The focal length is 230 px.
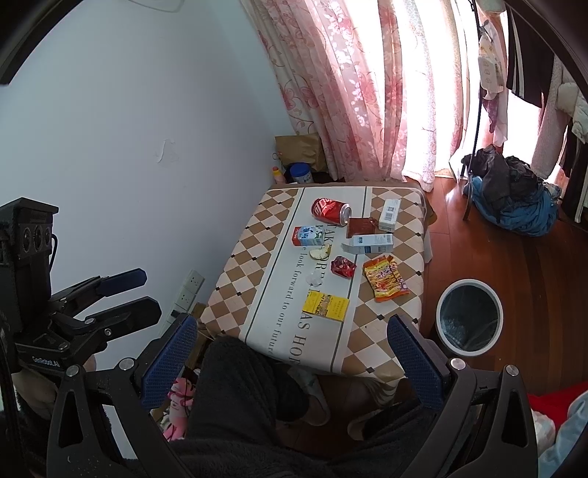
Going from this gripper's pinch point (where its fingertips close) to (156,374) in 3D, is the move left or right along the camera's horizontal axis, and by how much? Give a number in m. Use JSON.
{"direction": "left", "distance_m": 0.053}

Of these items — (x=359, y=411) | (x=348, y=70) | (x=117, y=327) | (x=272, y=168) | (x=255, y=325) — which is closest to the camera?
(x=117, y=327)

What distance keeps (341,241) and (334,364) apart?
33.4cm

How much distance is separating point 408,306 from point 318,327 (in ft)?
0.70

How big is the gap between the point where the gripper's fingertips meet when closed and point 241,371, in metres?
0.38

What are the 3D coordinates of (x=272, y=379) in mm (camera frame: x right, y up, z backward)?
(-48, -313, -485)

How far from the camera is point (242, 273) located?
67.4 cm

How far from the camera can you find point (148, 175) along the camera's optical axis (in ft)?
2.32

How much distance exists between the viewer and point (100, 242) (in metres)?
0.57

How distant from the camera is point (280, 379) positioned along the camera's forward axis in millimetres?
519

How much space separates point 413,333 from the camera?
88 millimetres

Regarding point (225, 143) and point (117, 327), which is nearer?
point (117, 327)

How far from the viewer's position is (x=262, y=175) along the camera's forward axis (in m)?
1.35

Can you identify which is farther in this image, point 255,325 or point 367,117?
point 367,117

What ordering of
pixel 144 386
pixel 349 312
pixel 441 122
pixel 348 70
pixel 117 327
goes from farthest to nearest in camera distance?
pixel 441 122 → pixel 348 70 → pixel 349 312 → pixel 117 327 → pixel 144 386

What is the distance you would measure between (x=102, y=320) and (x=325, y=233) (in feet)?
2.01

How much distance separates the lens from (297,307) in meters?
0.55

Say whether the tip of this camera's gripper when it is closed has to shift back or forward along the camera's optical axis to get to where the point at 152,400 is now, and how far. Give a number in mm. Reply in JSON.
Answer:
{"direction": "back", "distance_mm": 70}

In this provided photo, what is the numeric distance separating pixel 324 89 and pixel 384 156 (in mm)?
514

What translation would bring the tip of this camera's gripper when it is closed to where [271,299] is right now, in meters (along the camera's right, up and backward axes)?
(-0.055, -0.094, -0.458)

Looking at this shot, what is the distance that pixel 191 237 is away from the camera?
3.068 feet

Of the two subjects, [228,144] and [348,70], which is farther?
[228,144]

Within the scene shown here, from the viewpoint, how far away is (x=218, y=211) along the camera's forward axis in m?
1.07

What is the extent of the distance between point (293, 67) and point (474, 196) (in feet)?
3.90

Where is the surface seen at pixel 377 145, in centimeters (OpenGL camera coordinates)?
(47.5, 58.1, -109.5)

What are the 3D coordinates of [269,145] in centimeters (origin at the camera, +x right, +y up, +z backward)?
(-15.0, 68.7, -136.8)

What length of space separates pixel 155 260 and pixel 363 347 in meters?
0.80
